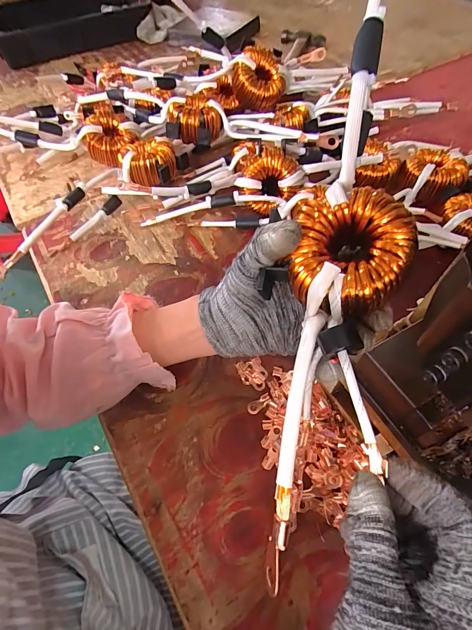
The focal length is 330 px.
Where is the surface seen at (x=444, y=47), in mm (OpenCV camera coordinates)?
(413, -527, 689)

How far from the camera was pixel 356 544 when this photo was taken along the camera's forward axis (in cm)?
15.6

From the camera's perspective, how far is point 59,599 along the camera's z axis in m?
0.281

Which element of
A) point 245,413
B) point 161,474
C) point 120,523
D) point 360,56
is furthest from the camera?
point 120,523

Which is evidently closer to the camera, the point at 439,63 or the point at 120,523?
the point at 120,523

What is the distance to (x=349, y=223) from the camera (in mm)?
214

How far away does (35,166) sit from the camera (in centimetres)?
52.7

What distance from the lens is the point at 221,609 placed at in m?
0.235

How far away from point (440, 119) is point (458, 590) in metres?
0.639

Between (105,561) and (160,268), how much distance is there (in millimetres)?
320

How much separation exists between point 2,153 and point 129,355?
0.497 metres

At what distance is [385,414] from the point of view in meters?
0.251

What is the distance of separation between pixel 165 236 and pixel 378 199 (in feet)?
1.015

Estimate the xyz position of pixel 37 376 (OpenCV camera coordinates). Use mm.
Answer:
(-167, 52, 275)

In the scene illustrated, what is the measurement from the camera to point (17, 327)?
0.275 meters

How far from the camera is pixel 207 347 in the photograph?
0.289 m

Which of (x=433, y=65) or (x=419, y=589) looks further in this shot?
(x=433, y=65)

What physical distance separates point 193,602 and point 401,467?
188 millimetres

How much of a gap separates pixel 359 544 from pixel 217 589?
0.148m

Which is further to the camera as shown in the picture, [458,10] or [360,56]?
[458,10]

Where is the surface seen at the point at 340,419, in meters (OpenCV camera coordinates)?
(0.096, 0.097, 0.304)

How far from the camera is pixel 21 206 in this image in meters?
0.488

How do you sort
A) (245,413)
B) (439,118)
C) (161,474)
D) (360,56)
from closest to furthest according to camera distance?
(360,56) < (161,474) < (245,413) < (439,118)
